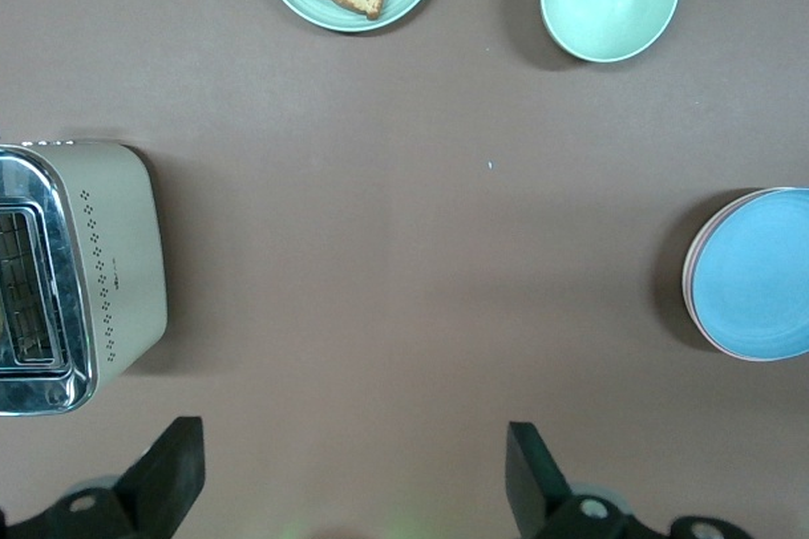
Is the gripper more to the left than the toaster is?
Nope
How far must I push the gripper forward so the fingertips line up with the toaster? Tell me briefly.
About 11.1 in along the axis.
